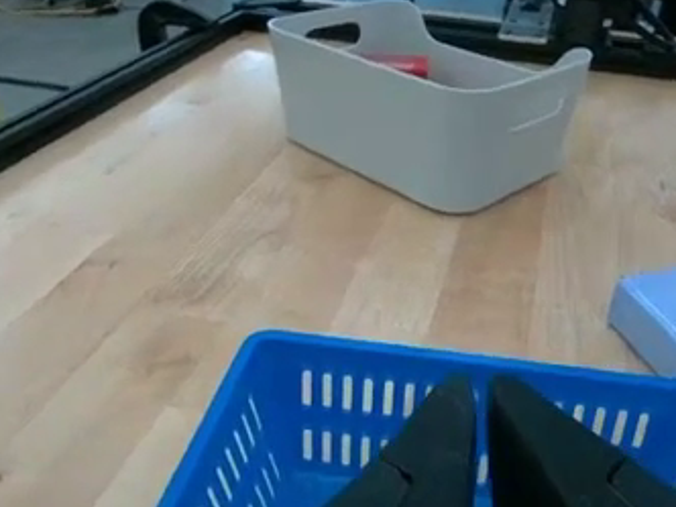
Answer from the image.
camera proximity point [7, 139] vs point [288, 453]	point [288, 453]
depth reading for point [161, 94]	59.7 centimeters
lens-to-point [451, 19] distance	77.6 centimeters
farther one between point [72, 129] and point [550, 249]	point [72, 129]
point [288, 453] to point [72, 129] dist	37.5 centimeters
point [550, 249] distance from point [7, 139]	36.9 centimeters
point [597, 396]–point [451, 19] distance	65.2 centimeters
